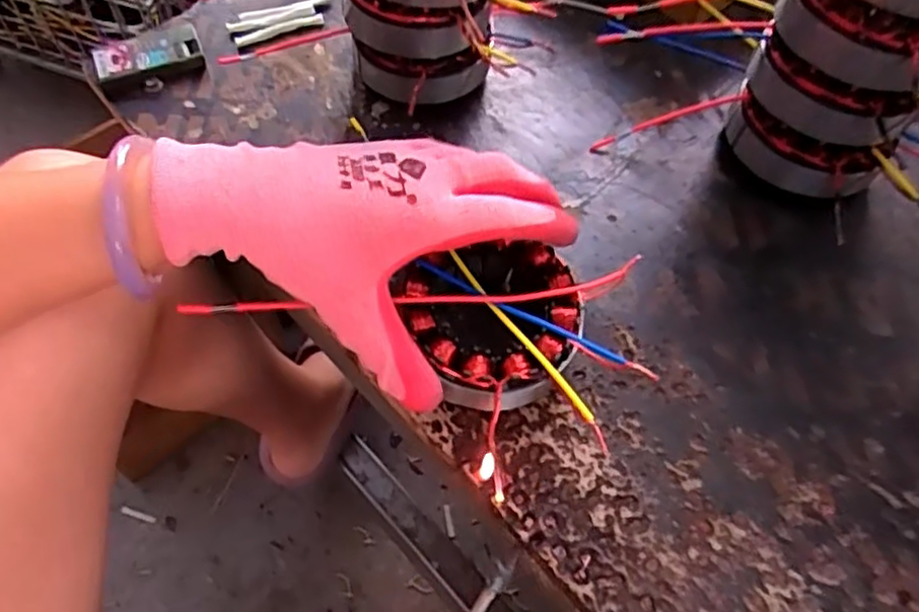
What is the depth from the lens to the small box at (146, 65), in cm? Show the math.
Opposite edges: (90, 78), (201, 45)
Physical size across the view ≈ 7.5 cm
Size in the image = √((201 - 90)² + (78 - 45)²) = 116 px
Focal length ≈ 700 px
Distance = focal length · physical size / size in the image = 700 · 7.5 / 116 = 45.3 cm
